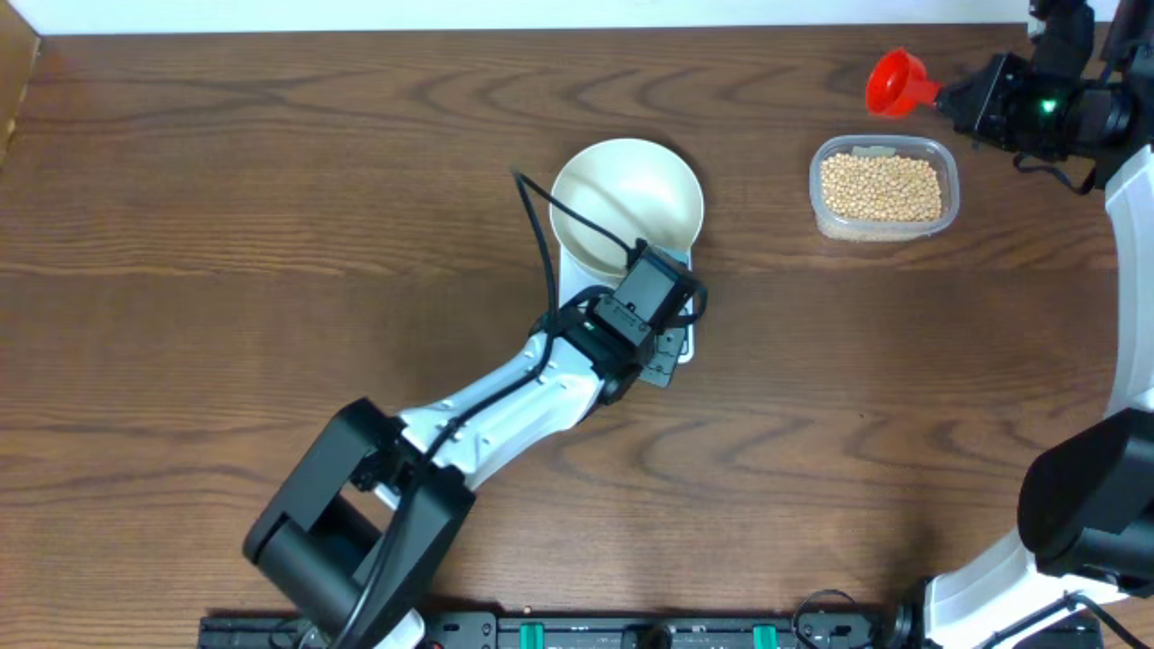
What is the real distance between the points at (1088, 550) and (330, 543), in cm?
42.9
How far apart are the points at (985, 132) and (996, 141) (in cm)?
1.5
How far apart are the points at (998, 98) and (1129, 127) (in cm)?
15.1
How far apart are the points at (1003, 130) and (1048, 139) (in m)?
0.04
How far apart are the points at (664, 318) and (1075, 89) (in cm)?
35.1
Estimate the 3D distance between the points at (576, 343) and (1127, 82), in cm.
40.3
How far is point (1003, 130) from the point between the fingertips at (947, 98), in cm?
10.2
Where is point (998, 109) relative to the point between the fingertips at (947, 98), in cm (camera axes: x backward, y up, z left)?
9.8, -3.6, 0.4
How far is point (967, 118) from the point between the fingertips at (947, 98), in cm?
10.5
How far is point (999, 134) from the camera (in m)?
0.67
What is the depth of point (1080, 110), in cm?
59.7
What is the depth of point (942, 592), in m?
0.66
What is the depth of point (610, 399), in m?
0.64
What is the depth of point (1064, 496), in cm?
46.9
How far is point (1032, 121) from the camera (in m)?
0.64
